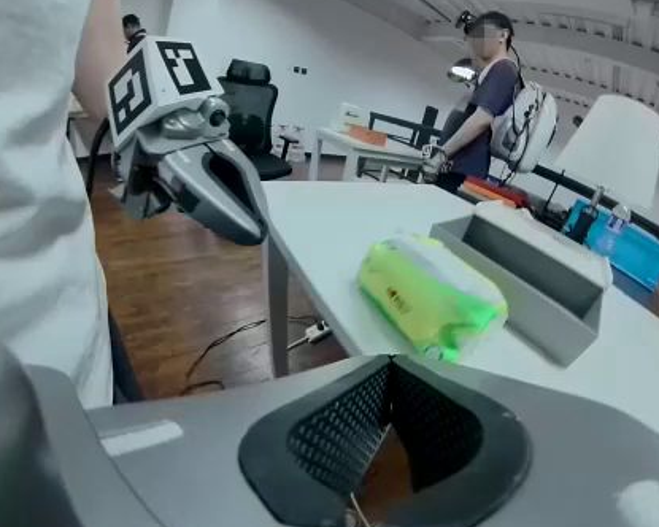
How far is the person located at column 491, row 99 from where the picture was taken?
It's 0.69m away.
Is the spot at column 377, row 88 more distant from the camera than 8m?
No.
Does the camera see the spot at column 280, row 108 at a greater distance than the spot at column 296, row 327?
Yes.
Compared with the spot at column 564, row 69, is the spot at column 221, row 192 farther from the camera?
No.
